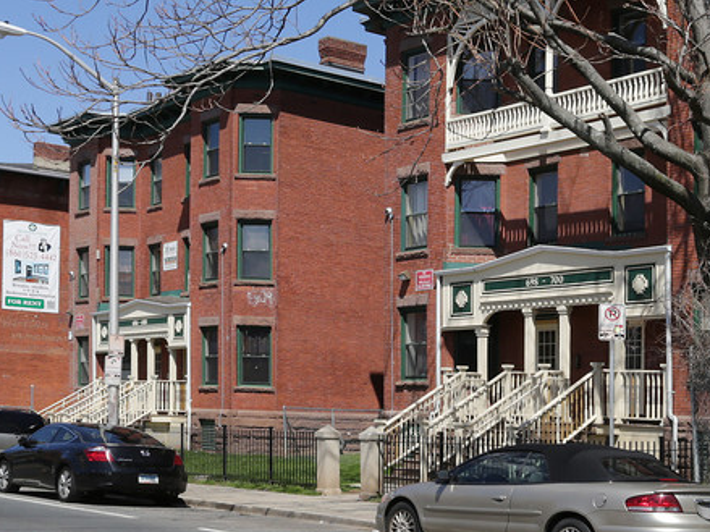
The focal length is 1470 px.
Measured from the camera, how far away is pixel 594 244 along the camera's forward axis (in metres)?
29.5

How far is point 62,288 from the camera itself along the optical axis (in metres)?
55.4

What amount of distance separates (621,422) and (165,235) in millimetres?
23278

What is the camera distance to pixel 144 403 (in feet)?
150

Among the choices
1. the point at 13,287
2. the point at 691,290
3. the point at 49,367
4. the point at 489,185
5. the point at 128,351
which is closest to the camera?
the point at 691,290

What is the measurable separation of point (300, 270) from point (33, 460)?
16.2m

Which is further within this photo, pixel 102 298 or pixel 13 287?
pixel 102 298

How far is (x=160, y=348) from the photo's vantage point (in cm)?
4728

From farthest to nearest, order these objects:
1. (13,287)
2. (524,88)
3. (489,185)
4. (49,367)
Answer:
(49,367) > (13,287) > (489,185) > (524,88)

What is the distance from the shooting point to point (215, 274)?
1719 inches

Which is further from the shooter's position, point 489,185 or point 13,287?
point 13,287

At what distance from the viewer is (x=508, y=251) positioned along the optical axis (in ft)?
105

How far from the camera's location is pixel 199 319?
145 ft

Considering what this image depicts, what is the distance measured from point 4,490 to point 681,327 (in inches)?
501

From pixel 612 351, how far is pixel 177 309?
2114cm

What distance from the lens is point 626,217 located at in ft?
94.8

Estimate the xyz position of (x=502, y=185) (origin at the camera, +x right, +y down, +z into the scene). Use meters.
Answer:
(3.22, -1.77, 32.32)

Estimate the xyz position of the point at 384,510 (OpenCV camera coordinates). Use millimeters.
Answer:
(360, 2802, 17328)

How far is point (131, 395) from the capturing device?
1804 inches

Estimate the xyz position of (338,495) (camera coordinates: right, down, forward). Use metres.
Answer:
(-0.23, 3.95, 26.12)

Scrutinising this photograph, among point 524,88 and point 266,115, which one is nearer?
point 524,88

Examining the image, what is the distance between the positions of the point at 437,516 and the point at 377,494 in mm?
9176

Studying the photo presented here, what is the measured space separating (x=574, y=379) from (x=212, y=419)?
1463cm
